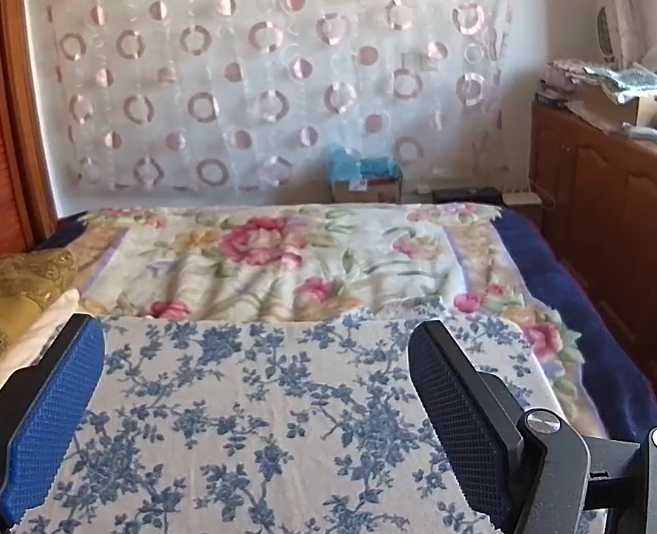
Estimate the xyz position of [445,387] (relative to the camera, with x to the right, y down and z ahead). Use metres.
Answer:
(0.026, 0.027, 0.101)

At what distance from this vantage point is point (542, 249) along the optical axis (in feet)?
4.037

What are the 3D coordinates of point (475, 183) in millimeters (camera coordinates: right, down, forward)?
(707, -376, 2165)

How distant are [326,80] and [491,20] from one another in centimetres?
82.1

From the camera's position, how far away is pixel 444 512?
0.327 m

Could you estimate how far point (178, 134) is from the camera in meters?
2.051

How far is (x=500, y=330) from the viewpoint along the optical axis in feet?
1.623

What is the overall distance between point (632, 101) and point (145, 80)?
203.9 cm

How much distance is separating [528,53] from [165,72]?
169.5 cm

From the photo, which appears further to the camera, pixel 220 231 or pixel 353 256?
pixel 220 231

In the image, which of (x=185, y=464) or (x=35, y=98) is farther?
(x=35, y=98)

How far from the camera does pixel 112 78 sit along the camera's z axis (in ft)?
6.273

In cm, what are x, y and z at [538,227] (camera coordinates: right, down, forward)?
(100.1, -15.4, 208.3)

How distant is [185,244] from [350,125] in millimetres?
1074

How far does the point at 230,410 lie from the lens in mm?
434

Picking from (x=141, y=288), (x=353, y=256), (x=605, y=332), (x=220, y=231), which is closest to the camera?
(x=605, y=332)

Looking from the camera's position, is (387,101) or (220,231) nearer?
(220,231)

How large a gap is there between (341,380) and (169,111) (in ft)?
6.193

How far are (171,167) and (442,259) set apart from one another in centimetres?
146.1

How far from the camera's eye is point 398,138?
2.084m

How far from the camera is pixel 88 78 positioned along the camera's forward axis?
1901mm

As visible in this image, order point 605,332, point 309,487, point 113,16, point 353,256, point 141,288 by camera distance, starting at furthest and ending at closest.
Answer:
point 113,16
point 353,256
point 141,288
point 605,332
point 309,487

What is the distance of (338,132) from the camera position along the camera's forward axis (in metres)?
2.083
